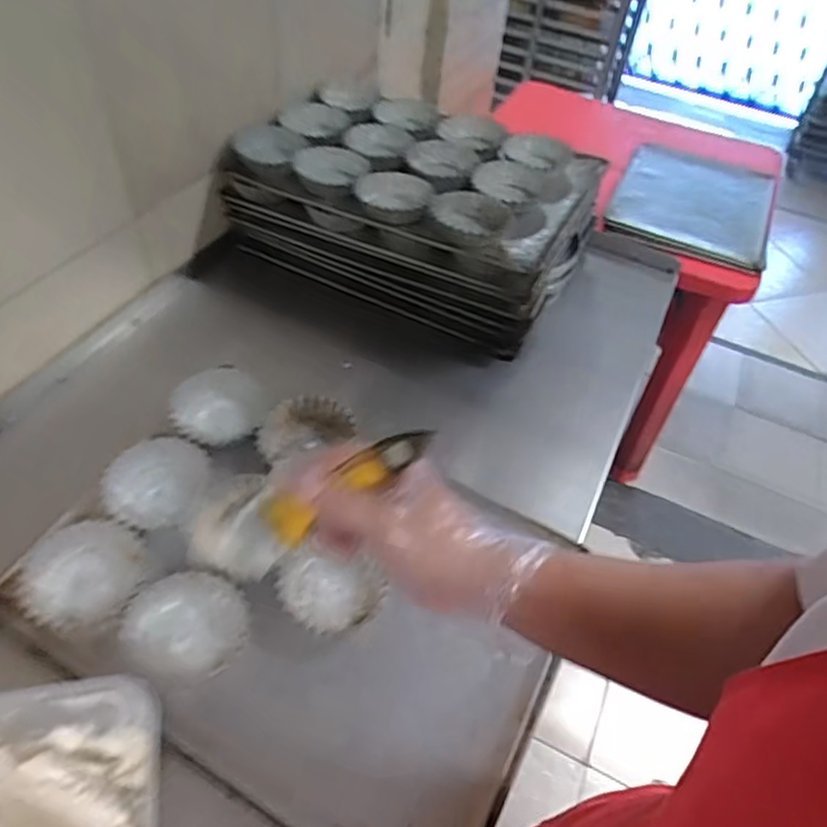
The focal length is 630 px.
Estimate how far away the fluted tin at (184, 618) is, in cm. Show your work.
Edges: (120, 623), (249, 623)
Real size ~ 11.0 cm
Size in pixels = 249 - 120 = 129 px
Depth = focal length * real size / size in pixels = 630 * 11.0 / 129 = 53.7 cm
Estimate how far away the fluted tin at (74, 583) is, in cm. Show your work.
Edges: (18, 576), (146, 576)
Real size ~ 11.5 cm
Size in pixels = 146 - 18 = 128 px
Depth = focal length * real size / size in pixels = 630 * 11.5 / 128 = 56.6 cm
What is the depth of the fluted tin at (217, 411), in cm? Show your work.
Edges: (168, 406), (265, 406)
Real size ~ 10.6 cm
Size in pixels = 265 - 168 = 97 px
Depth = focal length * real size / size in pixels = 630 * 10.6 / 97 = 68.8 cm
